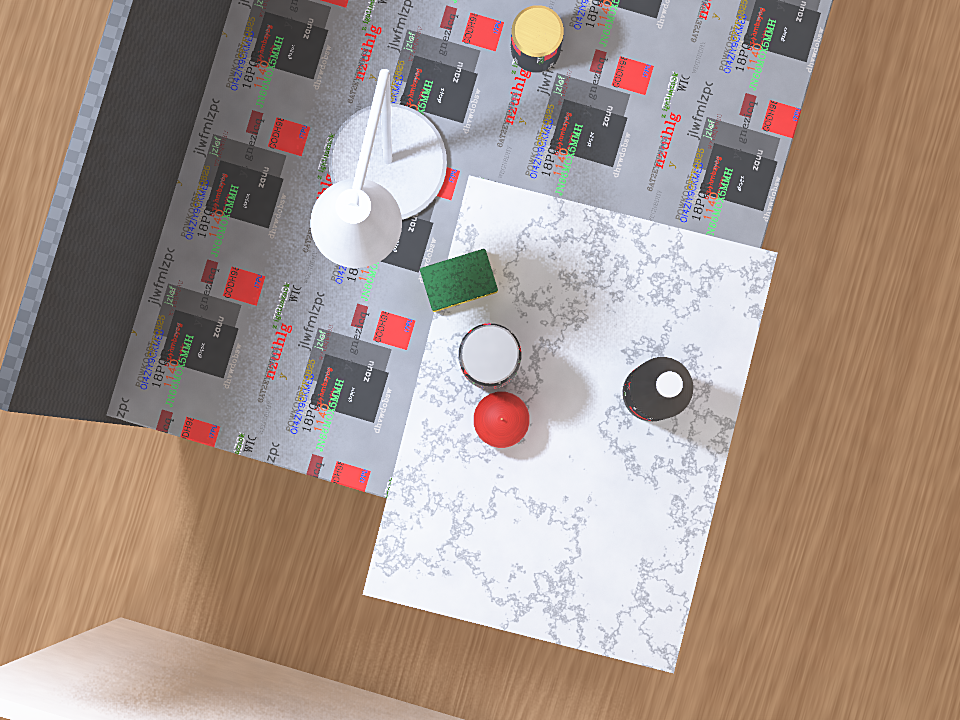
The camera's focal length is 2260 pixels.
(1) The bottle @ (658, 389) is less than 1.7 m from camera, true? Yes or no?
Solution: No.
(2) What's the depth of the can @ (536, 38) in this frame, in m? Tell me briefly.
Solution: Depth: 2.9 m.
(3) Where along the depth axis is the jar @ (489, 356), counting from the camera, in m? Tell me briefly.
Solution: Its depth is about 2.8 m.
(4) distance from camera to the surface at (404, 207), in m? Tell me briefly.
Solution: Depth: 3.0 m.
